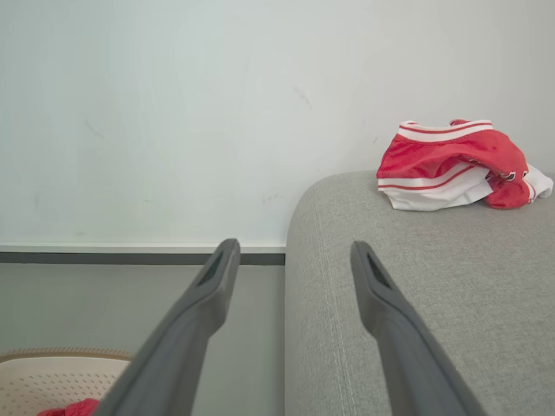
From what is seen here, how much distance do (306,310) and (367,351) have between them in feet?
0.290

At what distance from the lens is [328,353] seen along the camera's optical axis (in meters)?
0.224

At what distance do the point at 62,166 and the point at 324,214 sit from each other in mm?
615

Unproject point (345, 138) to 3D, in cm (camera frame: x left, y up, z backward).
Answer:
(-14.4, 14.8, -59.8)

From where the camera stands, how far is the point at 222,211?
701 mm

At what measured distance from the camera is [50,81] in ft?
1.856

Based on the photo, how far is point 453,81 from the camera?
1.741 feet

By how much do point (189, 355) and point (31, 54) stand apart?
2.355ft

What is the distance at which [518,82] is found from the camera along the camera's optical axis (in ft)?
1.713

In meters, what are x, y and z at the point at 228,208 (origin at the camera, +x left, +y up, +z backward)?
(0.121, -0.001, -0.695)

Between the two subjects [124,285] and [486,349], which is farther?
[124,285]

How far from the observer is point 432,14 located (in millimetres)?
481

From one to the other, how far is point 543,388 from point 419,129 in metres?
0.288

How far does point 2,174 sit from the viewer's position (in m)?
0.668

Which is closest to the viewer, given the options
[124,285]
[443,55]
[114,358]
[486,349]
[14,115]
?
[486,349]

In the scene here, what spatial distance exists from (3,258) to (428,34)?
1.167 m

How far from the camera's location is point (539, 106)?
1.769 ft

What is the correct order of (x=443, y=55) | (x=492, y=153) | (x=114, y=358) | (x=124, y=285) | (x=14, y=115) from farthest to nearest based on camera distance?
1. (x=124, y=285)
2. (x=14, y=115)
3. (x=443, y=55)
4. (x=114, y=358)
5. (x=492, y=153)

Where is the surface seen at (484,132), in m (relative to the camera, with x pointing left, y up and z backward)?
(-0.232, 0.086, -0.300)

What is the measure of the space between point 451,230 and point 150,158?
0.598m

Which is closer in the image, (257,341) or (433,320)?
(433,320)

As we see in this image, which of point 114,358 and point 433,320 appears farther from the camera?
point 114,358

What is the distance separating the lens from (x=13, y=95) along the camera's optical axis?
0.579 metres
